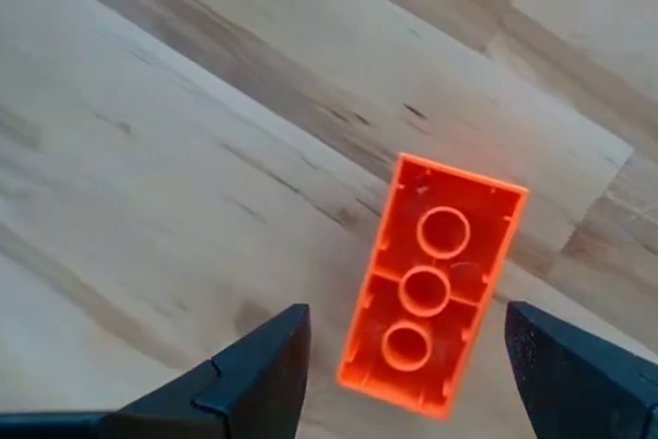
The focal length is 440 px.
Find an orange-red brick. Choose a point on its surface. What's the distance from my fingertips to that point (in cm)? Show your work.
Where the fingertips would meet: at (413, 319), depth ≈ 10.9 cm
Orange-red brick: at (433, 305), depth ≈ 11.1 cm
Forward = object depth − fingertip depth = 11.1 − 10.9 = 0.2 cm
Right of the fingertips ≈ 0.5 cm
Down from the fingertips ≈ -0.3 cm
Straight-line distance = √(forward² + right² + down²) = √(0.2² + 0.5² + (-0.3)²) = 0.6 cm
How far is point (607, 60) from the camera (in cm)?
11.5
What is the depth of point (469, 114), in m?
0.124
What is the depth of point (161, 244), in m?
0.147
